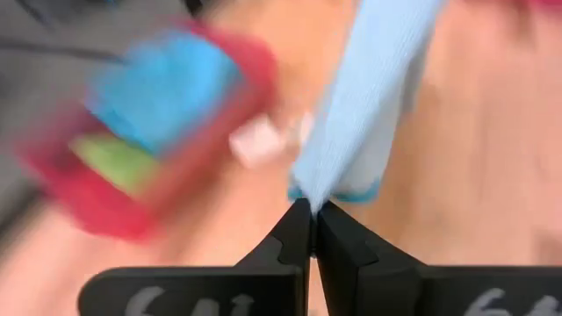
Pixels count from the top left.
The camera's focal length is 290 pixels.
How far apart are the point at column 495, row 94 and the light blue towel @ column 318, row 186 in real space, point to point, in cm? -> 29.1 centimeters
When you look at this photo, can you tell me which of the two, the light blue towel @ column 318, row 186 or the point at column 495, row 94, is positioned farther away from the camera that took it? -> the point at column 495, row 94
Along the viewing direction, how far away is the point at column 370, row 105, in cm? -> 10.0 centimeters
